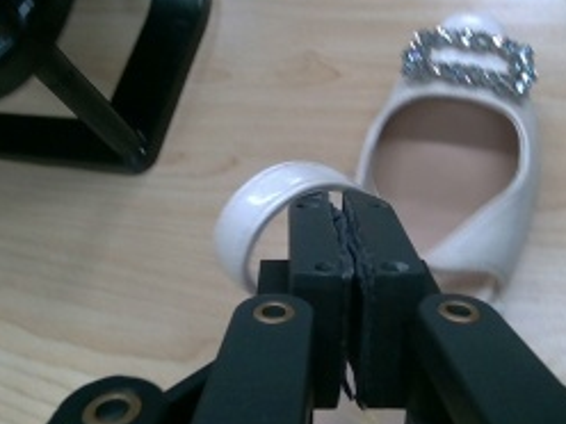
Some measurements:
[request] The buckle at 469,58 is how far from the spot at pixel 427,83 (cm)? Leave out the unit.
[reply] 2.1
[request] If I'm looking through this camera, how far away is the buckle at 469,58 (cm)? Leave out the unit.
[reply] 21.9
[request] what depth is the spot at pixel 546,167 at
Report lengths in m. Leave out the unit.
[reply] 0.231
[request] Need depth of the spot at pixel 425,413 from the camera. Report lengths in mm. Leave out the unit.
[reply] 74
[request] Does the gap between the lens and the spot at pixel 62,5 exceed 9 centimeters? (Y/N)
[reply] Y
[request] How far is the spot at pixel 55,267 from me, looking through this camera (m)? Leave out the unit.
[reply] 0.277
